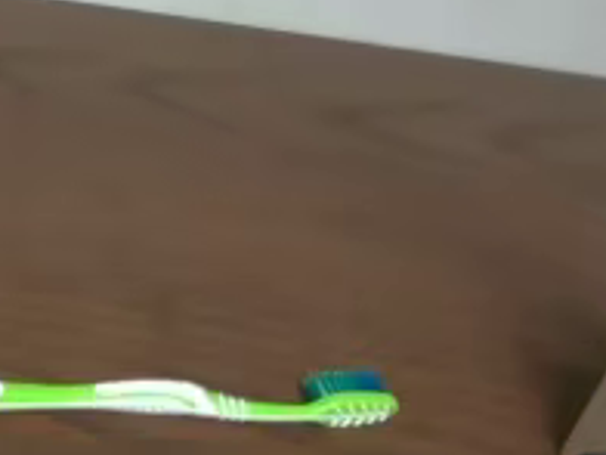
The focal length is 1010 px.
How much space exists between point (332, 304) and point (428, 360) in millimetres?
42

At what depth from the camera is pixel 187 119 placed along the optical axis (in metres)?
0.51

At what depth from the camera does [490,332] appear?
432mm

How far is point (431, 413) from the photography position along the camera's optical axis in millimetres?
381

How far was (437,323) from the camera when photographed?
1.398 feet

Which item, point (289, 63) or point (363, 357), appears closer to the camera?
point (363, 357)

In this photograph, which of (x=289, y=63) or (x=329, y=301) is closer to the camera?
(x=329, y=301)

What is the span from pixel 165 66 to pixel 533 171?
0.652 ft

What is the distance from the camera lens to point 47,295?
0.37 meters

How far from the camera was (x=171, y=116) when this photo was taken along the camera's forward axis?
1.666 feet

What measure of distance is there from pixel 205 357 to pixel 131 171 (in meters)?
0.12

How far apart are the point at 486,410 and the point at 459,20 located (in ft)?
1.04

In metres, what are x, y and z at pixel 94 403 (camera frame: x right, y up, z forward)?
(-0.069, -0.059, 0.332)

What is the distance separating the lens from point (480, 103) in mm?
613

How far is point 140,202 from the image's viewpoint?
0.44 metres

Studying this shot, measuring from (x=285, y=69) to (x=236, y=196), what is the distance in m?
0.14

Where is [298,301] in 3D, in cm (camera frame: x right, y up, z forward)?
(-0.4, -2.9, 41.4)

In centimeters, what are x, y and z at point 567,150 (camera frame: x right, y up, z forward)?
(13.7, 4.3, 59.0)

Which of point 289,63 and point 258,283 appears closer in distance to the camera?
point 258,283

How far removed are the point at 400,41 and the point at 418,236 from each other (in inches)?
8.11

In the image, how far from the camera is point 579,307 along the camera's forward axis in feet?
1.53
